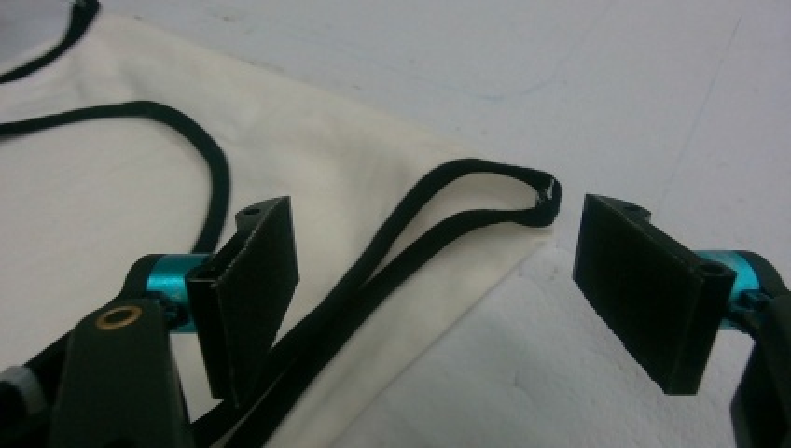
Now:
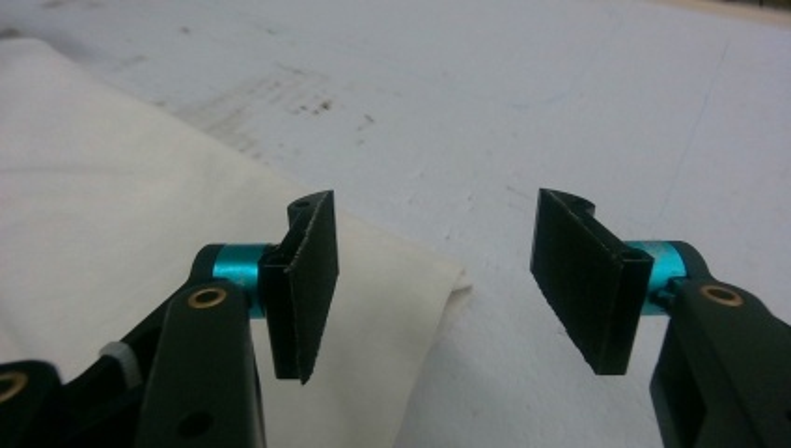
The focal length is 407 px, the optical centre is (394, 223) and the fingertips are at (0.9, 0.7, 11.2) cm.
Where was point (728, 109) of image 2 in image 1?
[736, 97]
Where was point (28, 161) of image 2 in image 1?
out of view
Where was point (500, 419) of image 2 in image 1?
out of view
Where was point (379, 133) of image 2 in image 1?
[331, 130]
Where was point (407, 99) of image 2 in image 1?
[367, 91]
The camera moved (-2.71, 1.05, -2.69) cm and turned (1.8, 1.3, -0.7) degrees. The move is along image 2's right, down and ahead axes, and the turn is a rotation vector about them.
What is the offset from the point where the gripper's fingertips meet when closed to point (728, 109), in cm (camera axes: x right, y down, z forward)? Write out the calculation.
Same point in image 1: (736, 97)
Lens distortion: small
Corrected for the turn = (736, 97) rotated by (-1.8, -1.3, 0.7) degrees = (719, 117)
Parallax in x = 719 - 728 = -9 px, too small to triangulate
Estimated depth: about 23.0 cm
Right of the camera: about 19.1 cm
Down from the camera: about -6.5 cm
Offset = (right, down, depth) - fingertips = (19.1, -6.5, 23.0) - (0.9, 0.7, 11.2) = (18.2, -7.2, 11.8) cm
Would closing now pinch that exact spot? no
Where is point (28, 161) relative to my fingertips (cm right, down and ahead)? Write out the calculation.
Same point in image 1: out of view, so can't triangulate
Estimated depth: about 22.5 cm
Right of the camera: about -20.4 cm
Down from the camera: about -3.5 cm
Offset = (right, down, depth) - fingertips = (-20.4, -3.5, 22.5) - (0.9, 0.7, 11.2) = (-21.3, -4.2, 11.3) cm
Would closing now pinch that exact spot? no
